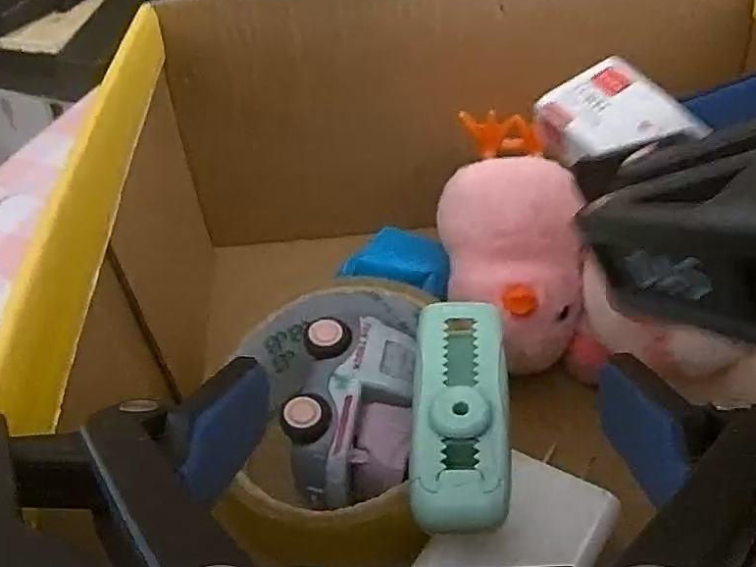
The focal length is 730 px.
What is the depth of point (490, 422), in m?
0.176
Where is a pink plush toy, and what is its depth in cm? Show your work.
Position in the image: (507, 212)
Edge pixels: (503, 157), (528, 373)
Apparent size = √((528 - 503)² + (373 - 157)²) = 217 px
Physical size ≈ 7.5 cm
Distance from the camera = focal length · physical size / apparent size = 730 · 7.5 / 217 = 25.2 cm
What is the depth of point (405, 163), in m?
0.298
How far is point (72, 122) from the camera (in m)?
0.410
